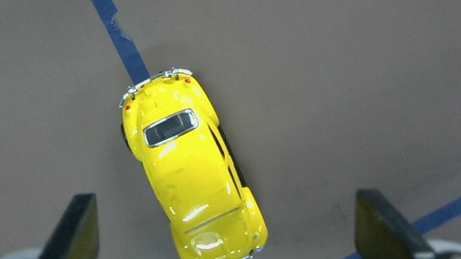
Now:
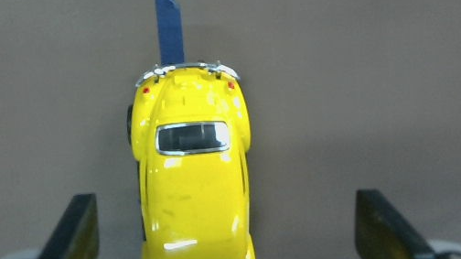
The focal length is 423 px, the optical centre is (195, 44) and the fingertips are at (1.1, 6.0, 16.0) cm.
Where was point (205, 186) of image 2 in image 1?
[190, 157]
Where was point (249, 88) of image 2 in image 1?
[203, 79]
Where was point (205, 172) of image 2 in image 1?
[187, 148]
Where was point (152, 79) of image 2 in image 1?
[129, 97]
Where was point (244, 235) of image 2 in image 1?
[233, 184]
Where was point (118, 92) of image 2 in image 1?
[109, 118]
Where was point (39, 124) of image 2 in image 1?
[60, 163]
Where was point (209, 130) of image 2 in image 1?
[183, 118]
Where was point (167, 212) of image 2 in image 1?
[170, 186]
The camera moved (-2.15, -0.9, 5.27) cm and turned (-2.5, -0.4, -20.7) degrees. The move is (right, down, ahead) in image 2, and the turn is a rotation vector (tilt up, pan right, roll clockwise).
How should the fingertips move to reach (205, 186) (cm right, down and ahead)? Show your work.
Match in image 1: (190, 157)
Lens distortion: small
With the camera's turn undone = (190, 157) rotated by (2.5, 0.4, 20.7) degrees = (157, 129)
Shift in y = 129 − 186 = -57 px
Pixels from centre = 129 − 44 = 85 px
Depth = (focal length × move down − pixels from centre × move ahead) ÷ shift = (423 × (-0.9) − 85 × 5.27) ÷ (-57) = (-380.7 − 447.95) ÷ (-57) = -828.65 ÷ (-57) = 14.5 cm
Right of the camera = (x − centre x) × depth ÷ focal length = (205 − 195) × 14.5 ÷ 423 = 0.3 cm
Down from the camera = (y − centre y) × depth ÷ focal length = (186 − 44) × 14.5 ÷ 423 = 4.9 cm
Offset = (right, down, depth) − fingertips = (0.3, 4.9, 14.5) − (1.1, 6.0, 16.0) = (-0.8, -1.1, -1.5) cm
Between the fingers? maybe
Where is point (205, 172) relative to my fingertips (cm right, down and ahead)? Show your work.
Match in image 1: (187, 148)
Lens distortion: small
With the camera's turn undone = (187, 148) rotated by (2.5, 0.4, 20.7) degrees = (157, 120)
Shift in y = 120 − 172 = -52 px
Pixels from centre = 120 − 44 = 76 px
Depth = (focal length × move down − pixels from centre × move ahead) ÷ shift = (423 × (-0.9) − 76 × 5.27) ÷ (-52) = (-380.7 − 400.52) ÷ (-52) = -781.22 ÷ (-52) = 15.0 cm
Right of the camera = (x − centre x) × depth ÷ focal length = (205 − 195) × 15.0 ÷ 423 = 0.4 cm
Down from the camera = (y − centre y) × depth ÷ focal length = (172 − 44) × 15.0 ÷ 423 = 4.5 cm
Offset = (right, down, depth) − fingertips = (0.4, 4.5, 15.0) − (1.1, 6.0, 16.0) = (-0.7, -1.5, -1.0) cm
Between the fingers? maybe
